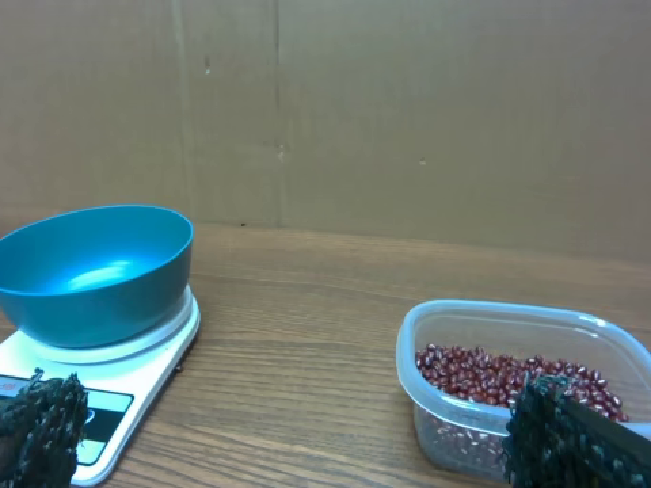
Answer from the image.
> Looking at this photo, what's the depth of the surface at [406, 106]? Report lengths in inches. A rough figure will do. Tell me briefly.
Roughly 22 inches.
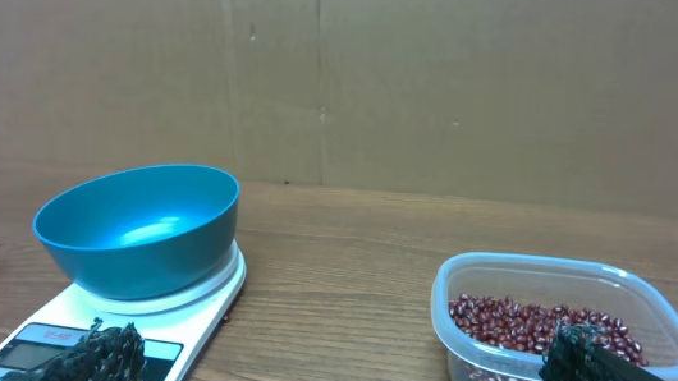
> Looking at this photo, what's the depth of the surface at [237, 122]? Report lengths in inches. A rough figure will do. Tell me briefly.
Roughly 26 inches.
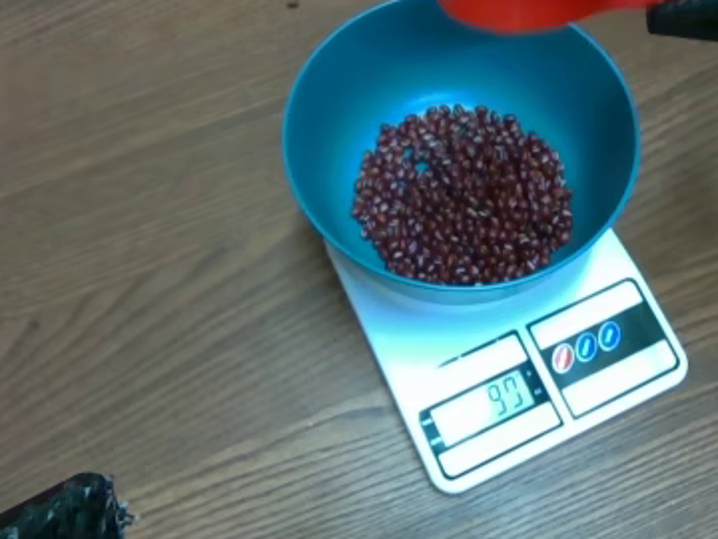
> Looking at this photo, what's the depth of the surface at [342, 316]? Report lengths in inches. A rough figure will do. Tell me briefly.
Roughly 15 inches.
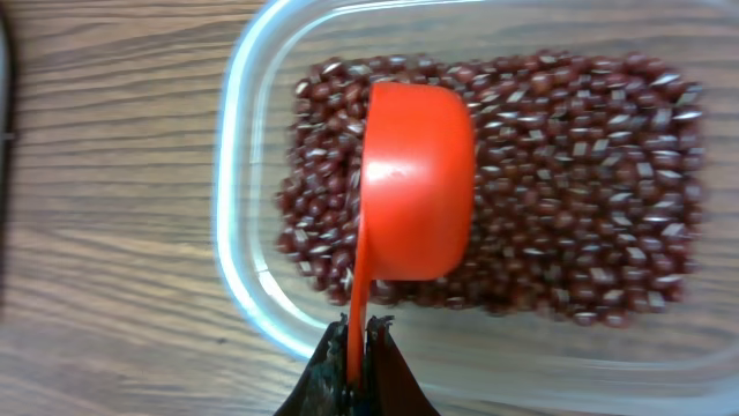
> Looking at this photo, what's the depth of the surface at [173, 59]? Report lengths in inches. A rough figure will do. Tell me briefly.
Roughly 8 inches.
